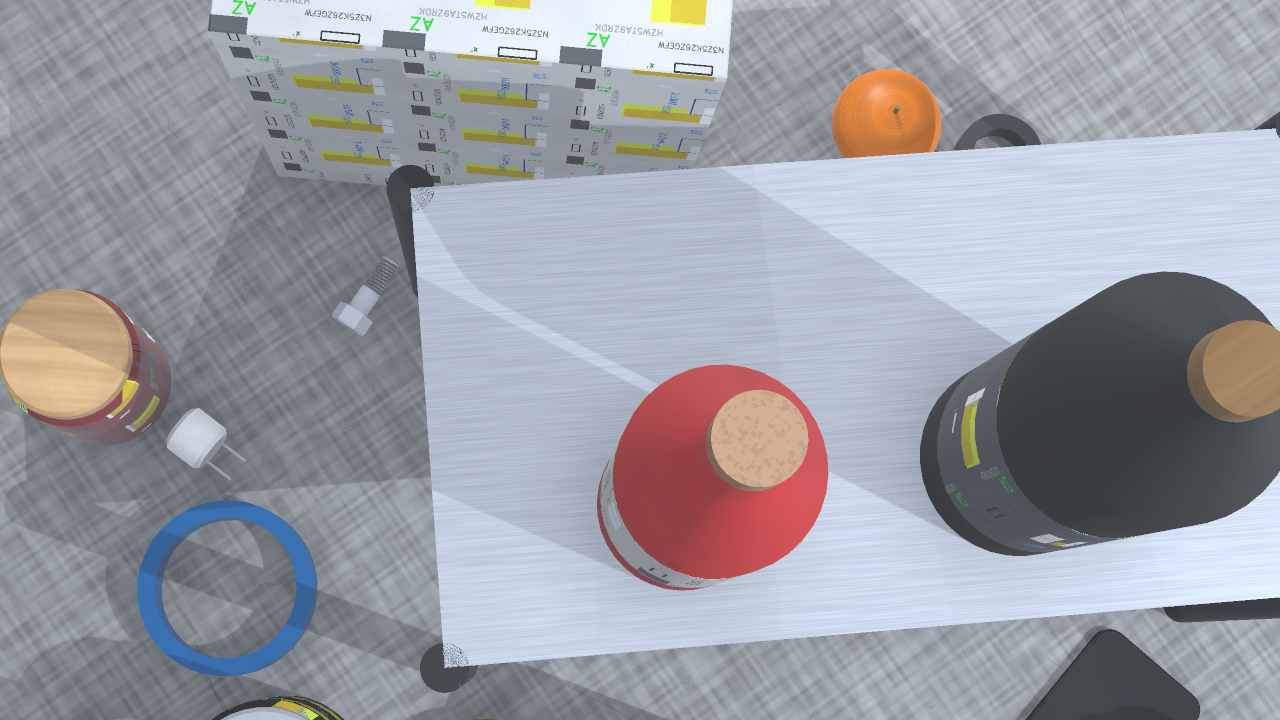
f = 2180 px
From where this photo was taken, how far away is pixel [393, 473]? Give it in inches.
47.8 inches
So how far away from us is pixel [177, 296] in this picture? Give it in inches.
48.0 inches
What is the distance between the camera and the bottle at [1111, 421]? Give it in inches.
28.3 inches
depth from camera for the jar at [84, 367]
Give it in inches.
42.7 inches
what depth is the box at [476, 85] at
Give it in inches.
39.4 inches
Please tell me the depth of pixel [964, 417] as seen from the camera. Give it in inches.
34.7 inches
